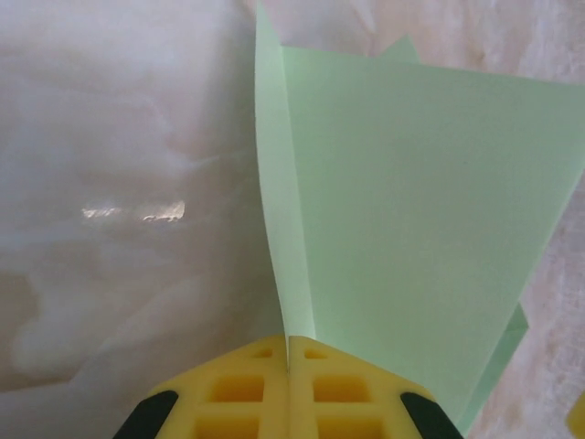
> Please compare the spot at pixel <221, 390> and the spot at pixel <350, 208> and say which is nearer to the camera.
The spot at pixel <221, 390>.
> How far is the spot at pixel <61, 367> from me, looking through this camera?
2.9 inches.
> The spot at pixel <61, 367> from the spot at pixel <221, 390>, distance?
1.3 inches.
